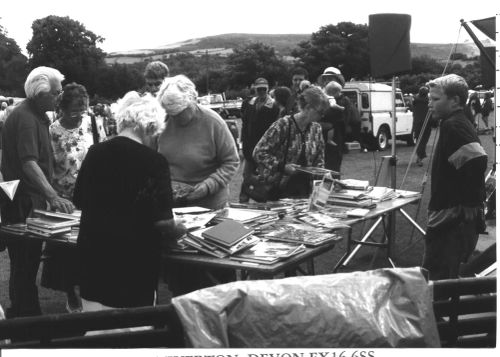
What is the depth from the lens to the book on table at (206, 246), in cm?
276.2
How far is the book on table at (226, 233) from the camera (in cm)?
280.1
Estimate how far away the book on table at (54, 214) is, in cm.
326.4
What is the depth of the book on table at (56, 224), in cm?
319.1
